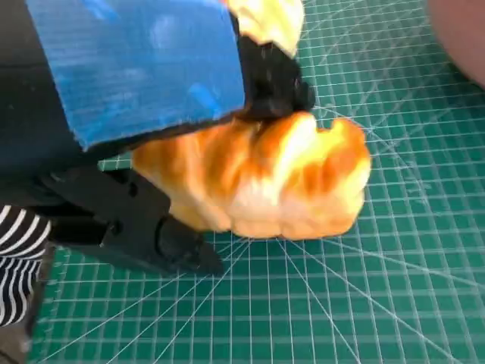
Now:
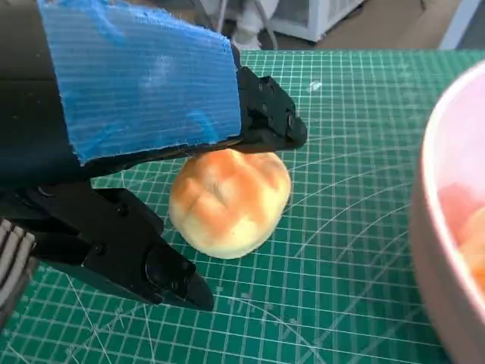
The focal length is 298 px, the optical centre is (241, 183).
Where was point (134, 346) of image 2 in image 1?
hidden
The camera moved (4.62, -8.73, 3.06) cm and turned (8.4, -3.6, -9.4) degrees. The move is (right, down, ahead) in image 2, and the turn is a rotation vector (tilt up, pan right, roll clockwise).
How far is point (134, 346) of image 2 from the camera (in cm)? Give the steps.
Same point in image 1: hidden, so can't triangulate
Depth ~ 16.3 cm
